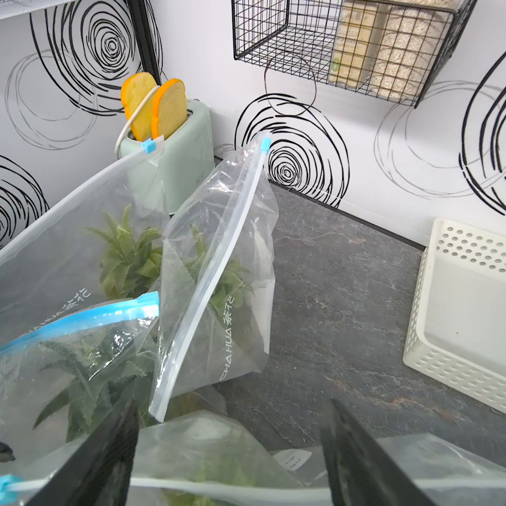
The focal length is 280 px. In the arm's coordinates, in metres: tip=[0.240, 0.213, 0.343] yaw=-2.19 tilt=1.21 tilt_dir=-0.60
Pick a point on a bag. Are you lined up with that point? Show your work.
Bag: at (219, 246)
Spot straight below the gripper: (250, 499)
Error right in the image ≈ -0.016 m
Error up in the image ≈ 0.143 m
Image right, in the arm's axes = (cos(yaw), sin(yaw)) = (cos(-2.19), sin(-2.19)) = (-0.580, -0.814)
Image up, in the arm's axes = (-sin(yaw), cos(yaw)) = (0.814, -0.580)
Move = error right · image right + error up · image up = -0.016 · (-0.580, -0.814) + 0.143 · (0.814, -0.580) = (0.126, -0.070) m
Target = tip + move = (0.240, 0.213) + (0.126, -0.070) = (0.366, 0.143) m
Distance to move = √(0.126² + (-0.070)²) = 0.144 m
Lined up (within 0.02 m)? 0.144 ≥ 0.02, so no
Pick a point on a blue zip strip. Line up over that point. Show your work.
Blue zip strip: at (140, 308)
Spot straight below the gripper: (250, 499)
Error right in the image ≈ -0.062 m
Error up in the image ≈ 0.072 m
Image right, in the arm's axes = (cos(yaw), sin(yaw)) = (cos(-2.19), sin(-2.19)) = (-0.580, -0.814)
Image up, in the arm's axes = (-sin(yaw), cos(yaw)) = (0.814, -0.580)
Move = error right · image right + error up · image up = -0.062 · (-0.580, -0.814) + 0.072 · (0.814, -0.580) = (0.095, 0.009) m
Target = tip + move = (0.240, 0.213) + (0.095, 0.009) = (0.335, 0.222) m
Distance to move = √(0.095² + 0.009²) = 0.095 m
Lined up already (within 0.02 m)? 0.095 ≥ 0.02, so no
